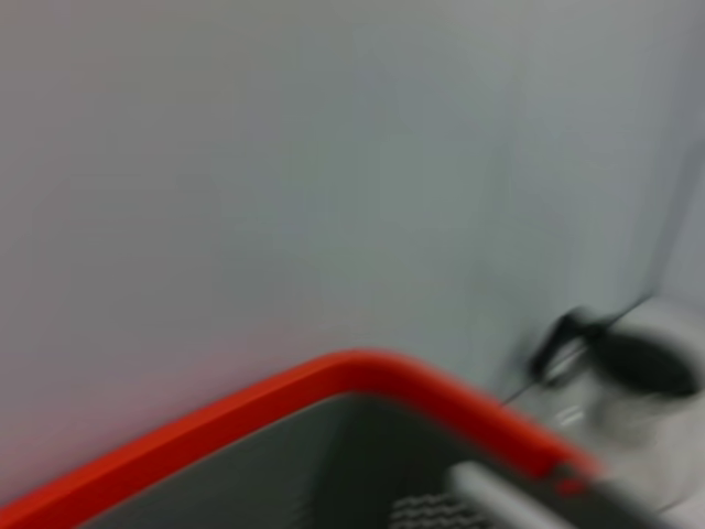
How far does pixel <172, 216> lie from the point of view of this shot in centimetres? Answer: ~28.6 cm
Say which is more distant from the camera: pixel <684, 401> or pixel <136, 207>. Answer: pixel <684, 401>
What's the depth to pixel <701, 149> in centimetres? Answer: ~67.5 cm
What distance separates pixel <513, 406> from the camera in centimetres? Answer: ~58.5 cm
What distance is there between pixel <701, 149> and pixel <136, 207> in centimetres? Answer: ~60.3 cm
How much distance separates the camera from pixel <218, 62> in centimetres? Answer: ~27.2 cm
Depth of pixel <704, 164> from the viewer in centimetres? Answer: ~68.0 cm
